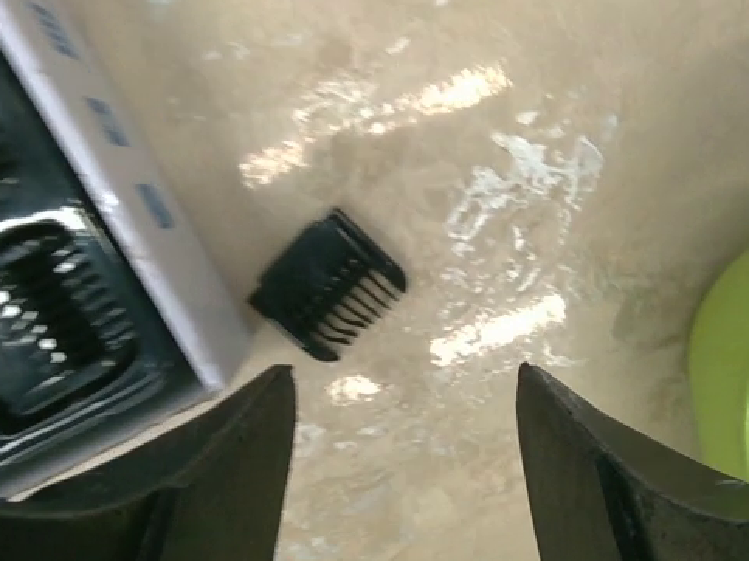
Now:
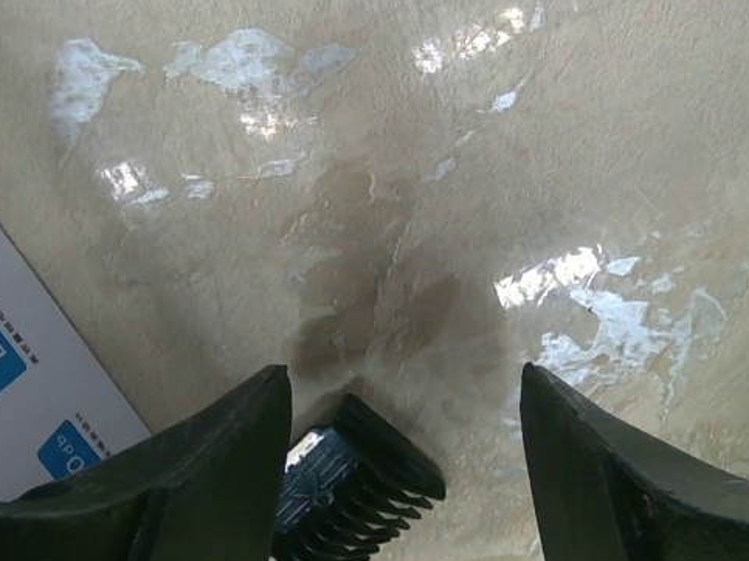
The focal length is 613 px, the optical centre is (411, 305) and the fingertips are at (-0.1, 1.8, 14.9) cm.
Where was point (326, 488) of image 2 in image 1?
[322, 282]
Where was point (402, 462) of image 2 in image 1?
[374, 266]
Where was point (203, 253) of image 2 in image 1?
[239, 98]
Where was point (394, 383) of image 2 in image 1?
[370, 200]
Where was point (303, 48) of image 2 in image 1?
out of view
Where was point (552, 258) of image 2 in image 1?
[477, 109]
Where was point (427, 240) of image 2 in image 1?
[391, 95]
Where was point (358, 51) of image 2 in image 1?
out of view
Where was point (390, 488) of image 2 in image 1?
[366, 287]
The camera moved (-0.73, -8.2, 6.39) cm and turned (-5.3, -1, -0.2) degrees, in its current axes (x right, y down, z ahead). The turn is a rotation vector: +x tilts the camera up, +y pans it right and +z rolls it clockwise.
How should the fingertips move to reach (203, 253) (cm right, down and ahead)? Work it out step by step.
Same point in image 1: (239, 98)
Lens distortion: small
Corrected for the turn = (239, 98) rotated by (5.3, 1, 0.2) degrees = (245, 33)
Disparity in y = 33 - 253 = -220 px
Pixels from centre = 33 - 305 = -272 px
Depth = (focal length * move down - pixels from centre * move ahead) / disparity = (613 * (-8.2) - (-272) * 6.39) / (-220) = (-5026.6 - (-1738.08)) / (-220) = -3288.52 / (-220) = 14.9 cm
Right of the camera = (x - centre x) * depth / focal length = (203 - 411) * 14.9 / 613 = -5.1 cm
Down from the camera = (y - centre y) * depth / focal length = (253 - 305) * 14.9 / 613 = -1.3 cm
From the fingertips = (right, down, depth) - fingertips = (-5.1, -1.3, 14.9) - (-0.1, 1.8, 14.9) = (-5.0, -3.1, 0.0) cm
Between the fingers? no
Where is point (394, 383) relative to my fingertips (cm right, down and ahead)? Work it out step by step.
Same point in image 1: (370, 200)
Lens distortion: small
Corrected for the turn = (370, 200) rotated by (5.3, 1, 0.2) degrees = (380, 141)
Disparity in y = 141 - 383 = -242 px
Pixels from centre = 141 - 305 = -164 px
Depth = (focal length * move down - pixels from centre * move ahead) / disparity = (613 * (-8.2) - (-164) * 6.39) / (-242) = (-5026.6 - (-1047.96)) / (-242) = -3978.64 / (-242) = 16.4 cm
Right of the camera = (x - centre x) * depth / focal length = (394 - 411) * 16.4 / 613 = -0.5 cm
Down from the camera = (y - centre y) * depth / focal length = (383 - 305) * 16.4 / 613 = 2.1 cm
From the fingertips = (right, down, depth) - fingertips = (-0.5, 2.1, 16.4) - (-0.1, 1.8, 14.9) = (-0.4, 0.3, 1.5) cm
Between the fingers? maybe
